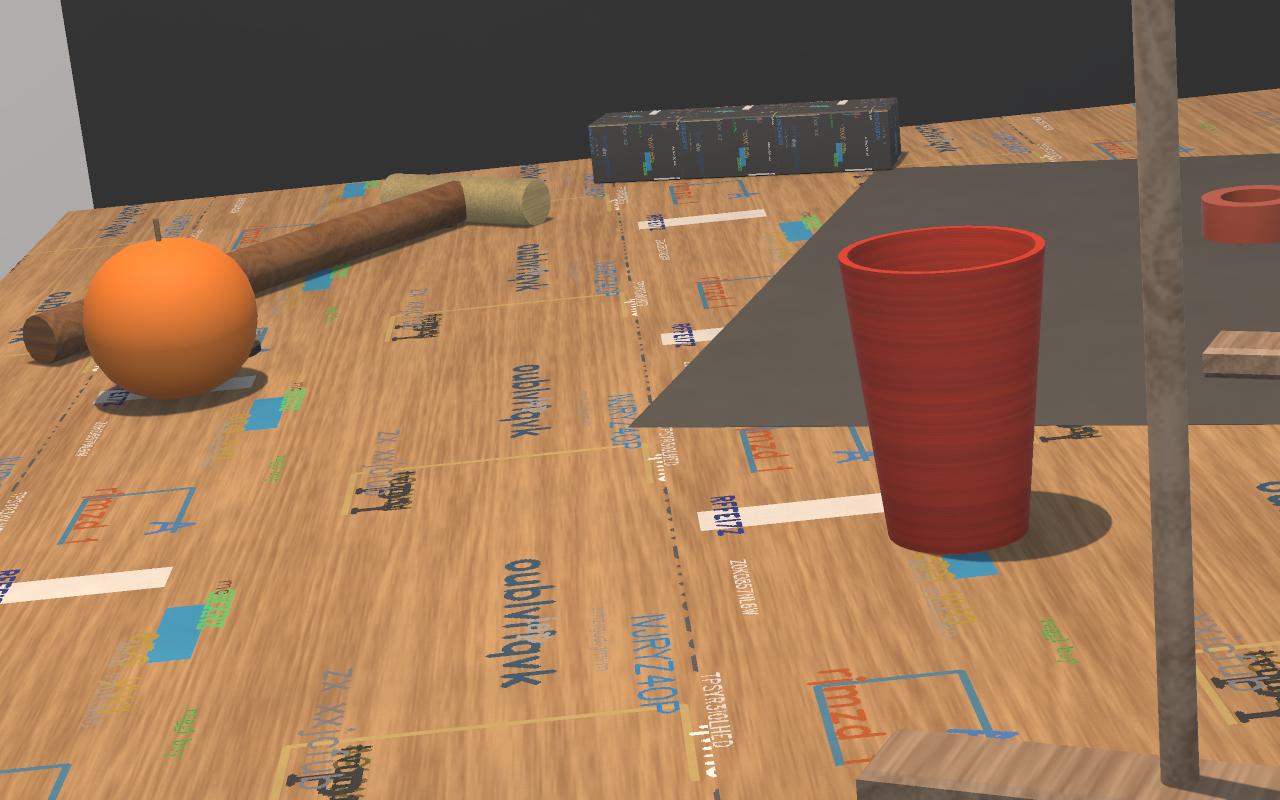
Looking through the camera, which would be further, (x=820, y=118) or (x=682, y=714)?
(x=820, y=118)

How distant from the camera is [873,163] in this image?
143.5 centimetres

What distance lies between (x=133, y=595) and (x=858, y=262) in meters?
0.277

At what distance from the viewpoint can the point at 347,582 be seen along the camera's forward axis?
0.817 metres

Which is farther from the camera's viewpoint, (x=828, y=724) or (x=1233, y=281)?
(x=1233, y=281)

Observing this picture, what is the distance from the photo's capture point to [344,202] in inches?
59.21

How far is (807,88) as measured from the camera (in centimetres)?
170.6

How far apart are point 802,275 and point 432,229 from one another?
0.273 m

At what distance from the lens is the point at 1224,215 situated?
1.167 meters

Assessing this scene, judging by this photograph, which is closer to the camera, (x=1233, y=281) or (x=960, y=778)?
(x=960, y=778)

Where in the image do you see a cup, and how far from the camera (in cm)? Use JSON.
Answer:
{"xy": [949, 379], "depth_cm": 76.3}

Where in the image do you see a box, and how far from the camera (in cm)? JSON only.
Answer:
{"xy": [746, 141], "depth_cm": 145.0}

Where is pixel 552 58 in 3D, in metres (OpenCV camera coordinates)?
(-0.063, -0.245, 1.693)

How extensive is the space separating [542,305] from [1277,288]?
1.167 ft

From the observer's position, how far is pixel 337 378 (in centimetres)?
108.4

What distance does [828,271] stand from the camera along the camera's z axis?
119.4 centimetres

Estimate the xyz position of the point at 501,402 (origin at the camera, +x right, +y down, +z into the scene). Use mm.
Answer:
(-60, 1, 1019)

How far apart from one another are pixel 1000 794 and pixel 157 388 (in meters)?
0.563

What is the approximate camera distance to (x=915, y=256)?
813 mm
